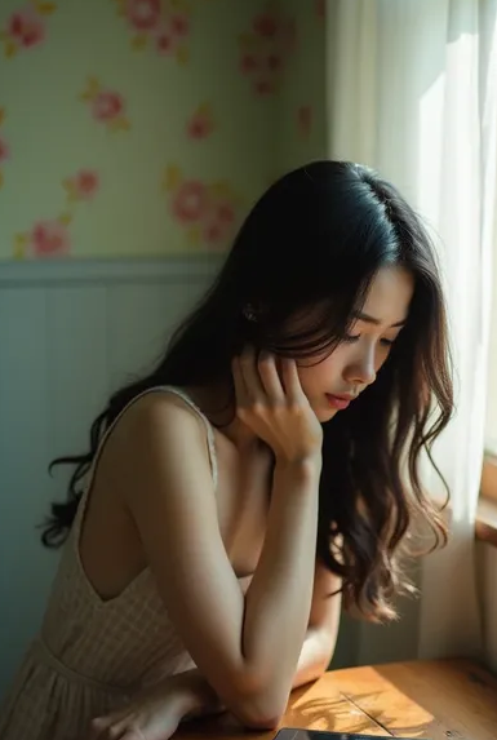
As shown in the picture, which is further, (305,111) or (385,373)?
(305,111)

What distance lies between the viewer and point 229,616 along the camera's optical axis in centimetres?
139

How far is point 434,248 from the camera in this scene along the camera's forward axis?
1609mm

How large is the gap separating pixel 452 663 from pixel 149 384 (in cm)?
63

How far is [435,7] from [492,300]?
1.53 ft

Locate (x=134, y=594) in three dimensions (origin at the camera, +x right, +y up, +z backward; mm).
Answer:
(-155, -306, -1539)

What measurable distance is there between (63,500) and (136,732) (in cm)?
112

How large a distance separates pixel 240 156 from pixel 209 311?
0.96 metres

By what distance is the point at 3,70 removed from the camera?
2287mm

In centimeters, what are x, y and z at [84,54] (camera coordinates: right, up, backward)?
(-34, 64, -234)

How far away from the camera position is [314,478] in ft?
5.04

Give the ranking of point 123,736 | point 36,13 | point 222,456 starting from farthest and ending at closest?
point 36,13 → point 222,456 → point 123,736

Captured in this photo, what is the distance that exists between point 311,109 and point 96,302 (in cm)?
60

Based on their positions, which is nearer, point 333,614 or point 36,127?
point 333,614

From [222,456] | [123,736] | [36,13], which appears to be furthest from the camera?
[36,13]

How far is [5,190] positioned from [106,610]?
1.08 meters

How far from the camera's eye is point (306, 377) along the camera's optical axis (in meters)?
1.57

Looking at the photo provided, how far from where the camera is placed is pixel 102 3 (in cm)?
234

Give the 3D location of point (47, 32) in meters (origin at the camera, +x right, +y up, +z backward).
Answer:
(-0.41, 0.68, -2.31)

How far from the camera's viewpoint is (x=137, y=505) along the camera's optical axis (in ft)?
4.83

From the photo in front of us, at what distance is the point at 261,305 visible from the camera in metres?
1.55

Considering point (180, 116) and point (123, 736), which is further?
point (180, 116)

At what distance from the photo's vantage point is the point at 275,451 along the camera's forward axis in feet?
5.11
